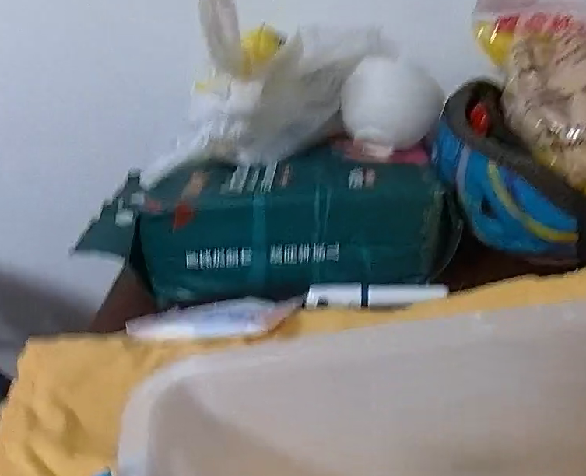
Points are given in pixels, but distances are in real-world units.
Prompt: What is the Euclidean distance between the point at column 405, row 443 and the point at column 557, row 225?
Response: 28.5 centimetres

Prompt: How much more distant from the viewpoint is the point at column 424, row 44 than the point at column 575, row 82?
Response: 11.9 centimetres

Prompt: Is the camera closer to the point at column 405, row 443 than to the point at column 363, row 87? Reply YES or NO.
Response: YES

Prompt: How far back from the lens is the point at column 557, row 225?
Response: 44.0 centimetres

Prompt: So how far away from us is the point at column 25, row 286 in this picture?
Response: 73.8 centimetres

